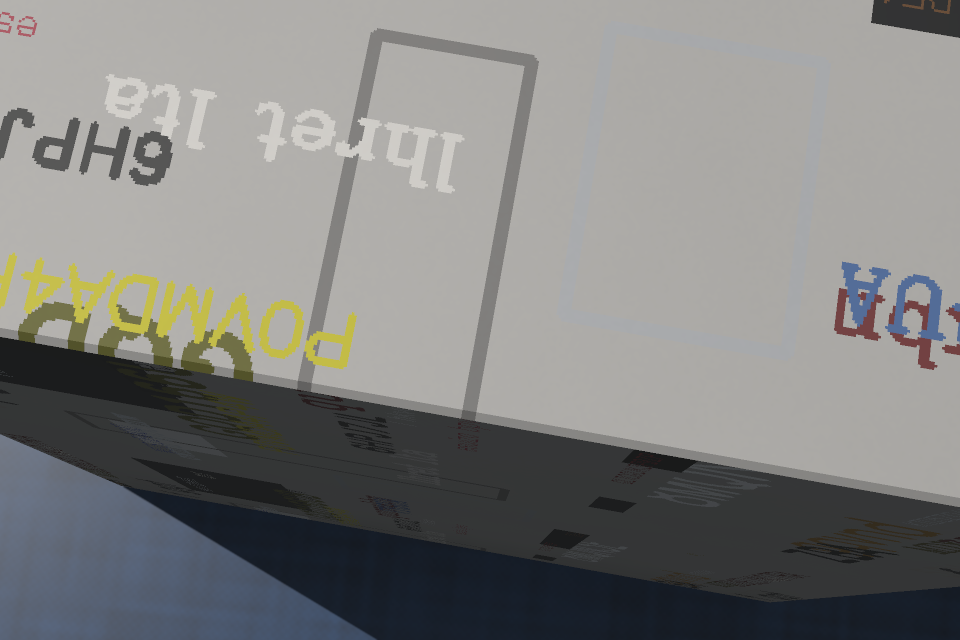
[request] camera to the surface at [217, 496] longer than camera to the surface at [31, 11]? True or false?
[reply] true
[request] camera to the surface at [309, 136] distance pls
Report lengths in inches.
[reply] approx. 5.7 inches
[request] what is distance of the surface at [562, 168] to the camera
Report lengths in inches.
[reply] approx. 5.7 inches
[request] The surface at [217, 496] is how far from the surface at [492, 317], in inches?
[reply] approx. 8.0 inches
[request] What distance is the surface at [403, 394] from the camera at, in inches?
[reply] approx. 5.5 inches
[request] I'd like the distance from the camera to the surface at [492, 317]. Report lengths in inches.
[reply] approx. 5.5 inches
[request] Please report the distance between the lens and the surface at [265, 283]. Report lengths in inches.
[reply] approx. 5.6 inches
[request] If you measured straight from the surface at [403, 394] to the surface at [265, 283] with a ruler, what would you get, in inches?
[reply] approx. 0.7 inches
